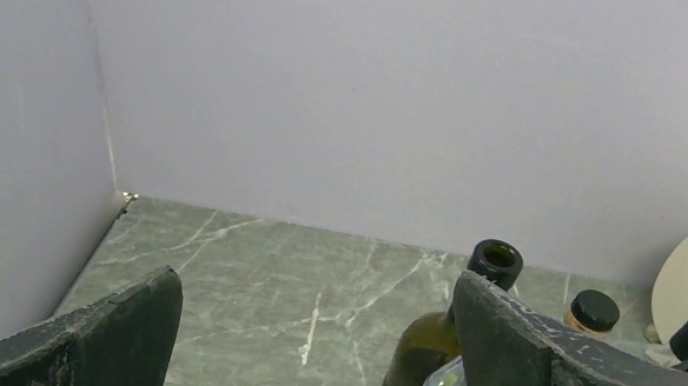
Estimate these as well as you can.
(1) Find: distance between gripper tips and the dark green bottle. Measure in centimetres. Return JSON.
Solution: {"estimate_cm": 22.2}
